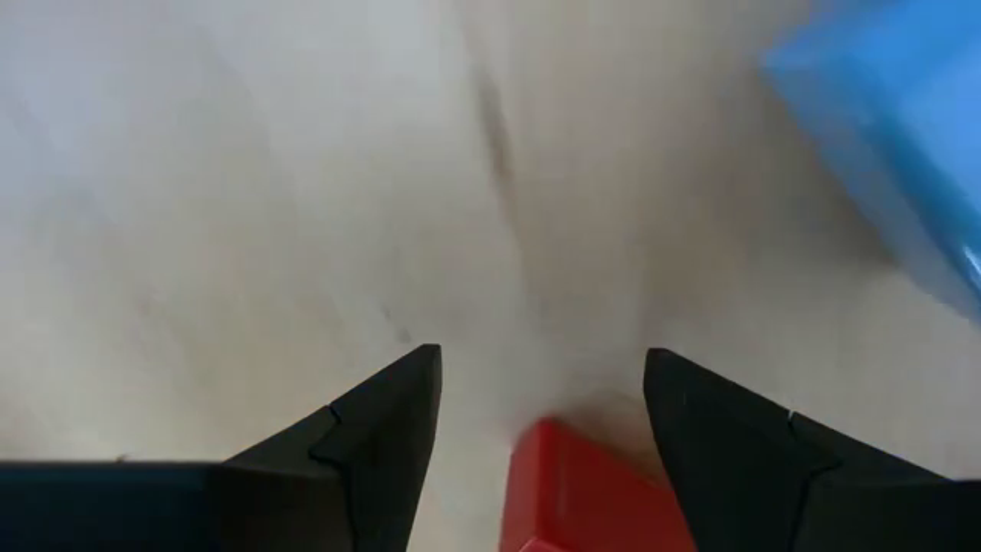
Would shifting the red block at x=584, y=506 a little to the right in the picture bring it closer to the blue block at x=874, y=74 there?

yes

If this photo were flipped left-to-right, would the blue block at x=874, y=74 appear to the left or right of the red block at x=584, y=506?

left

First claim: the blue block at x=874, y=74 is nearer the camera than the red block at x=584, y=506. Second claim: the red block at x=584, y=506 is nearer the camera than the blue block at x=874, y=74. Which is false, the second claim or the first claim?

the second claim

